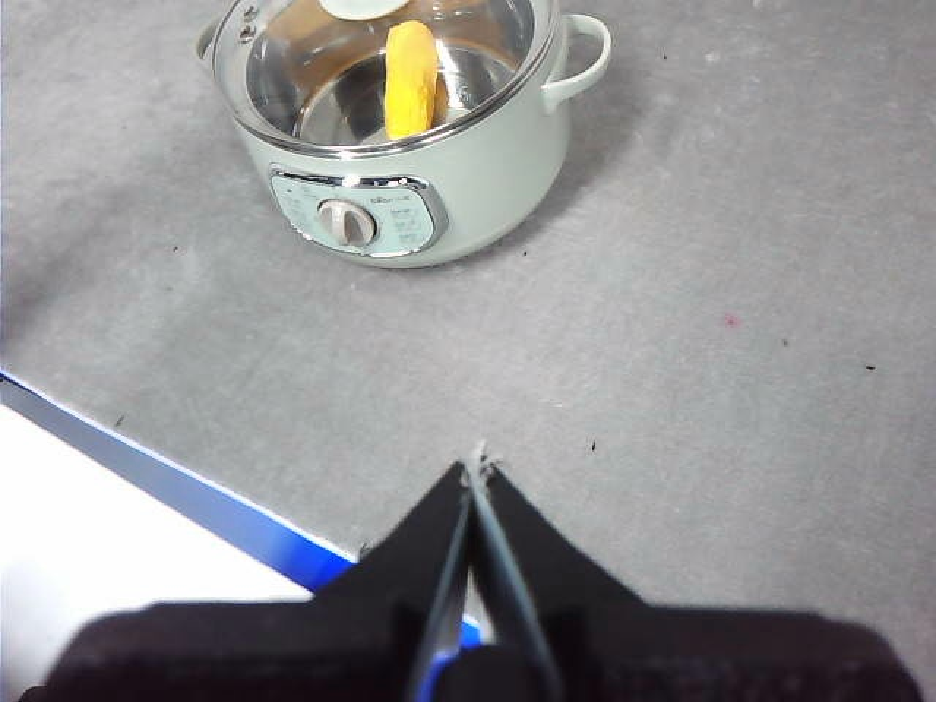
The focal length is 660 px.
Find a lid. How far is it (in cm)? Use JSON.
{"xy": [300, 73], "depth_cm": 52.5}
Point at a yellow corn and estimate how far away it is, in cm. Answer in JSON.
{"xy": [407, 101], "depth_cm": 48.8}
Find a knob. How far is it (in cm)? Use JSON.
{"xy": [345, 220], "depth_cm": 43.5}
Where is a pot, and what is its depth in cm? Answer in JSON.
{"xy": [424, 198], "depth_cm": 42.6}
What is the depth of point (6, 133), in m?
0.664
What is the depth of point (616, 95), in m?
0.572
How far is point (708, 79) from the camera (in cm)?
56.6
